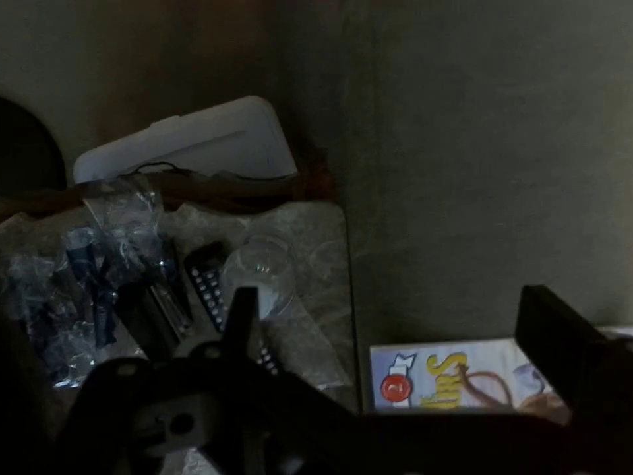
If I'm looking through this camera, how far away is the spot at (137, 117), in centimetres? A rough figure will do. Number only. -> 103
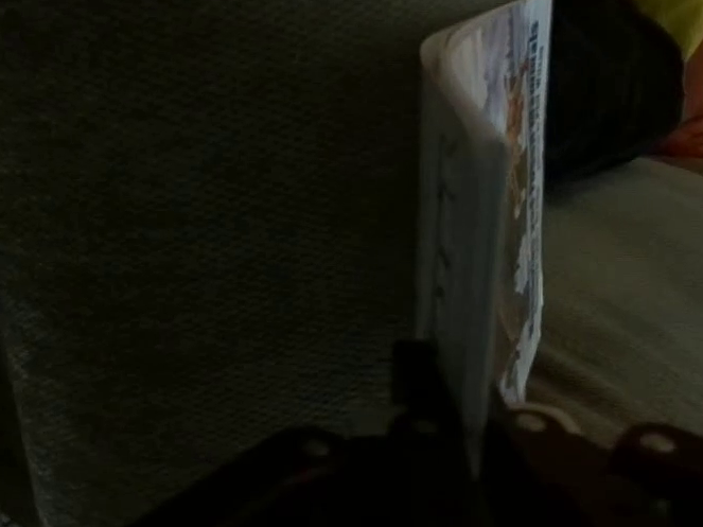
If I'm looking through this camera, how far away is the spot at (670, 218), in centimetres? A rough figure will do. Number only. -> 68
